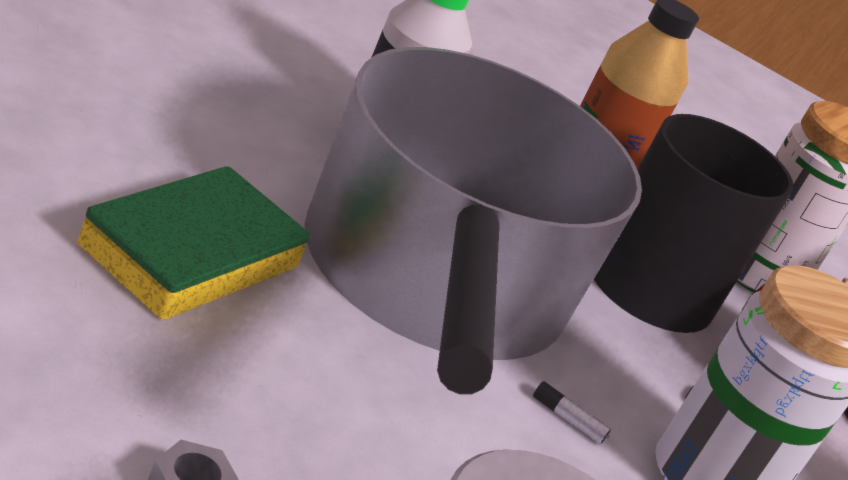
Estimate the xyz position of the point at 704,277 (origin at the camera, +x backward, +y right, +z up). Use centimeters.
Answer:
(-84.8, 16.7, -2.2)

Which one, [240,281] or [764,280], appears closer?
[240,281]

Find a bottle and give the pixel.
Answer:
(643, 77)

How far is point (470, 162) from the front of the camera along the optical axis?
2.910ft

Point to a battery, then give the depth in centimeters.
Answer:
[572,413], 75.0 centimeters

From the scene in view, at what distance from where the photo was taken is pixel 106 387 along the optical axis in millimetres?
647

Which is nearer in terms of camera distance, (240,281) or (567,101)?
(240,281)

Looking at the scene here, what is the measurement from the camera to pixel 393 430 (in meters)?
0.698

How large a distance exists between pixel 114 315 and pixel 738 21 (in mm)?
3197

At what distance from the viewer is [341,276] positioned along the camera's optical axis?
0.770 m

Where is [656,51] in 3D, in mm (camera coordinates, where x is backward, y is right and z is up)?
(-916, 150, 121)

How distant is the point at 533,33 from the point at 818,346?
549 millimetres

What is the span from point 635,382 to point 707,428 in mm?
101

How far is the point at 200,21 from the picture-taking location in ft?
3.166

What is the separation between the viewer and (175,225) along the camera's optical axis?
0.725 meters

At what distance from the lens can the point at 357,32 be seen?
1.042m

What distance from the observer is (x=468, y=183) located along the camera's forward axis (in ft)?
2.933

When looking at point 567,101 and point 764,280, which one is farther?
point 764,280

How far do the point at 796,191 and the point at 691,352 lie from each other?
0.132 meters
